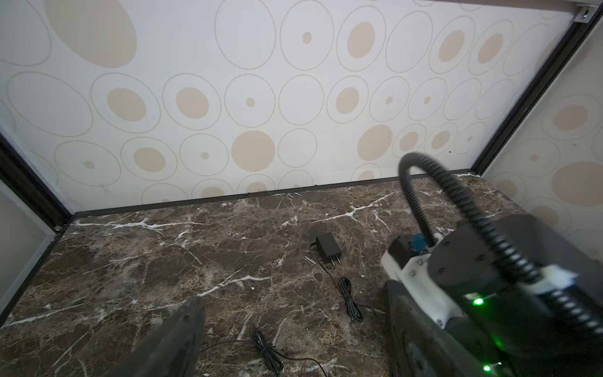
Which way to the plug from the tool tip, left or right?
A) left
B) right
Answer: B)
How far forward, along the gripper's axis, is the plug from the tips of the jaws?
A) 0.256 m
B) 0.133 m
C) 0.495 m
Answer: A)
